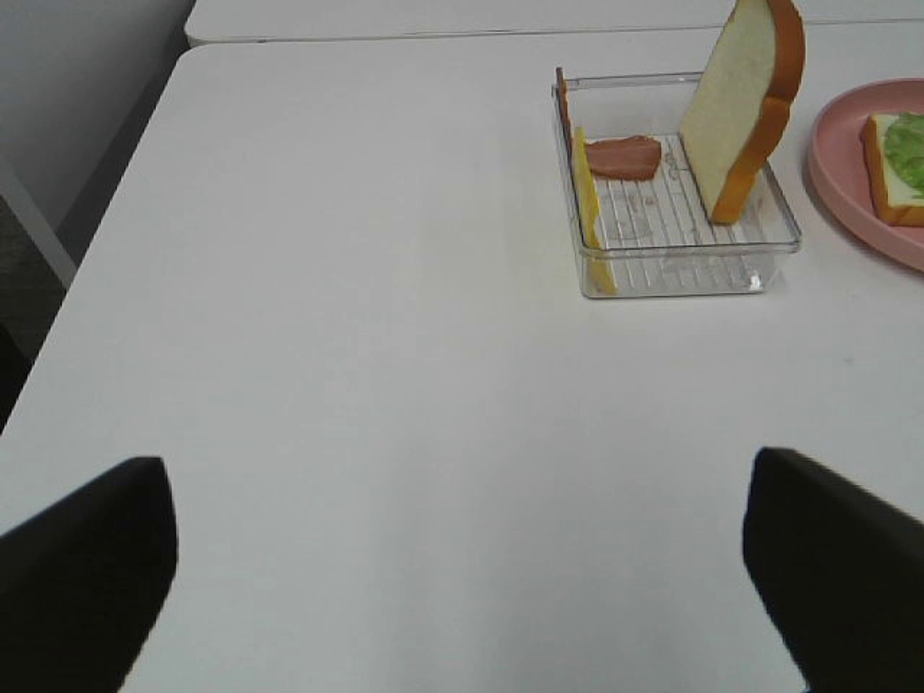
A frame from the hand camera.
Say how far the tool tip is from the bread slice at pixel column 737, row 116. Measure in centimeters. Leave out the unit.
42.8

